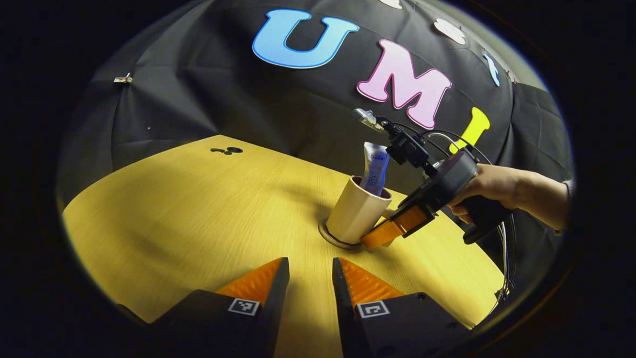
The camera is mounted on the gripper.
What margin of depth does point (332, 140) have over point (347, 239)? Tell me briefly.
Around 0.345 m, I think.
In terms of distance from the camera, does point (251, 104) exceed point (304, 64)?
Yes
depth check: point (258, 171) beyond point (246, 195)?
Yes
Give the 3D distance separating point (230, 185) and point (258, 171). Answer in a sentence.
They're about 0.116 m apart.
How far does the camera sit from point (230, 185)? Tell me briefly.
About 0.308 m.
What distance separates point (332, 140) from point (347, 239)? Tell me briefly.
approx 0.437 m
how far between point (251, 104) and point (304, 64)
Tell me briefly.
About 0.233 m, straight-line.
